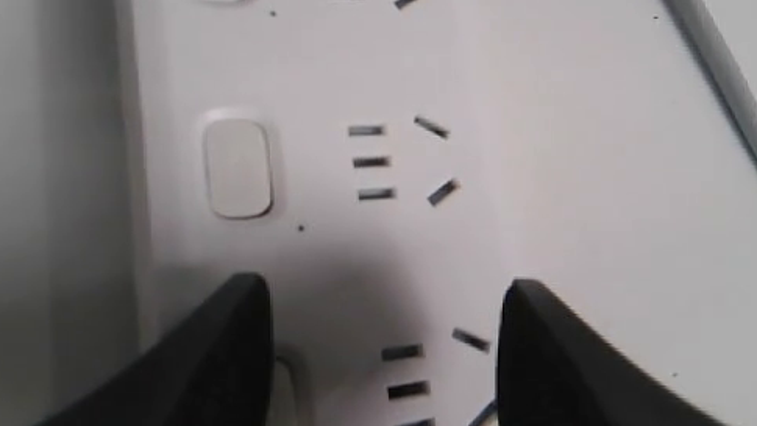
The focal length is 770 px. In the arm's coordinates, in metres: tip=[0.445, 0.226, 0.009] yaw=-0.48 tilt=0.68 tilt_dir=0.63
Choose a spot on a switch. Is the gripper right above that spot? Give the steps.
Switch: at (286, 418)
Where the gripper would land: (366, 374)
Offset right in the picture ≈ -0.013 m
Offset up in the picture ≈ -0.007 m
Picture right, in the arm's axes = (cos(yaw), sin(yaw)) = (cos(-0.48), sin(-0.48)) = (0.887, -0.462)
Picture up, in the arm's axes = (-sin(yaw), cos(yaw)) = (0.462, 0.887)
Move = offset right · picture right + offset up · picture up = -0.013 · (0.887, -0.462) + (-0.007) · (0.462, 0.887) = (-0.015, 0.000) m
New position = tip + move = (0.445, 0.226) + (-0.015, 0.000) = (0.430, 0.226) m
Length of the move = √((-0.015)² + 0.000²) = 0.015 m
Lined up (within 0.02 m)? 0.015 < 0.02, so yes
